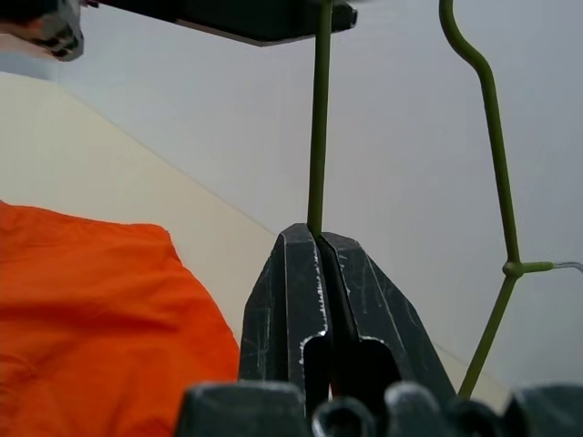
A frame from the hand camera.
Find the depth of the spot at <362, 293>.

about 66 millimetres

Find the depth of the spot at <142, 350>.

about 305 millimetres

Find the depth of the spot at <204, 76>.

about 673 millimetres

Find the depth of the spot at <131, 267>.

about 371 millimetres

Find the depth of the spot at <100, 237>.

about 385 millimetres

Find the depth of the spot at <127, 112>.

about 715 millimetres

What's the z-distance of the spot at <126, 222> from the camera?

about 490 millimetres

